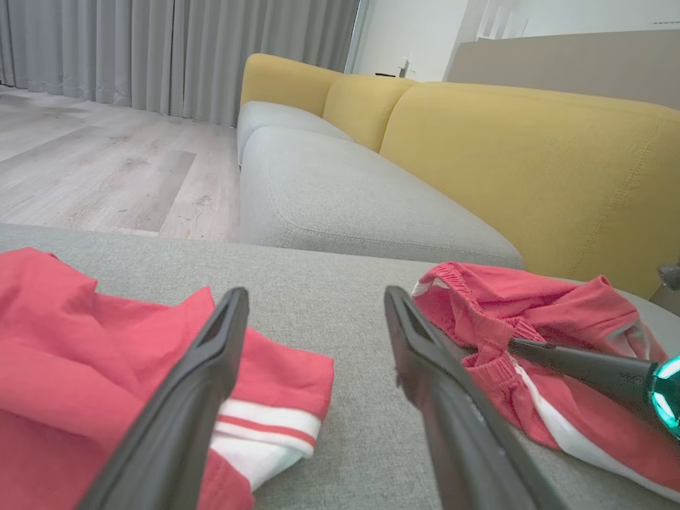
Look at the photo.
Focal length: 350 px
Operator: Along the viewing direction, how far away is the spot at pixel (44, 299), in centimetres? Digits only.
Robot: 15.9
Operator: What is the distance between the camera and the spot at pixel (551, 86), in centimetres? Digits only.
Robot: 119.7
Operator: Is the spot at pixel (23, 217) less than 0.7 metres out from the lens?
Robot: no
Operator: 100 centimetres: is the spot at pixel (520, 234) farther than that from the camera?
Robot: no
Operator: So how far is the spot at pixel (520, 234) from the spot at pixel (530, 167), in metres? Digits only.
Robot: 0.156
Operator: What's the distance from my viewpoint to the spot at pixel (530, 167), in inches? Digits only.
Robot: 32.9
